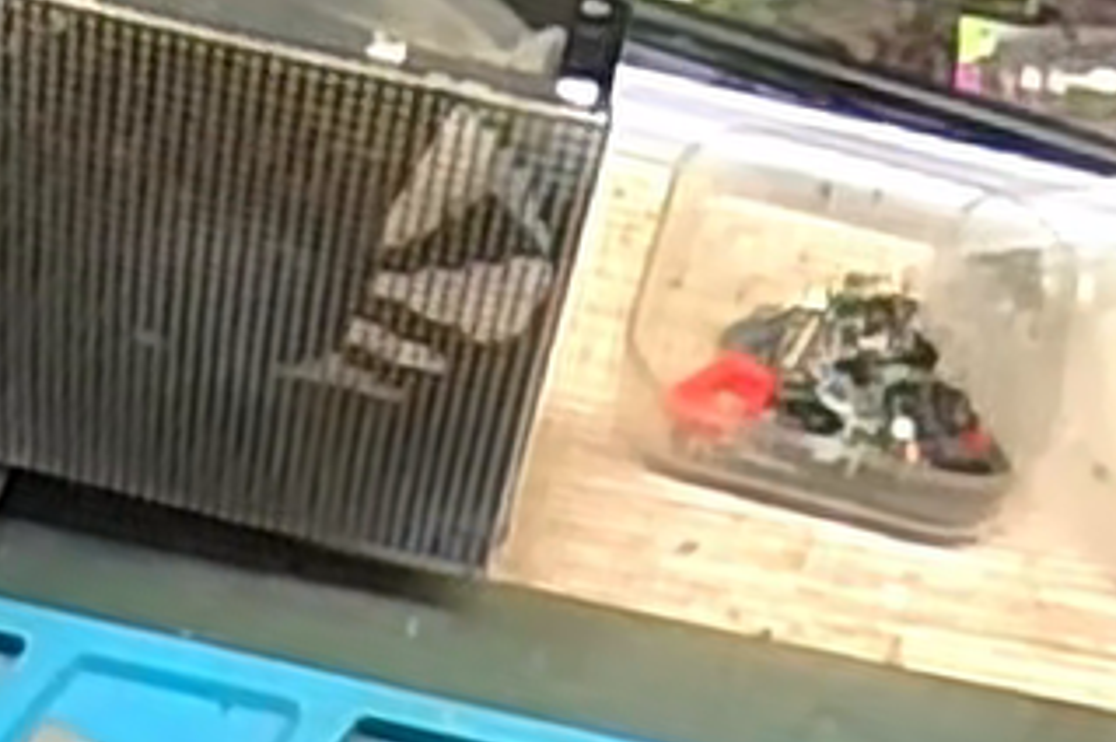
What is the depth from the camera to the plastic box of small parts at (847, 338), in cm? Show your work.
Opposite edges: (638, 280), (1058, 390)
Real size across the view ~ 6.4 cm
Size in pixels = sqrt((1058 - 638)**2 + (390 - 280)**2) = 434 px
Focal length ~ 2370 px
Depth = focal length * real size / size in pixels = 2370 * 6.4 / 434 = 34.9 cm
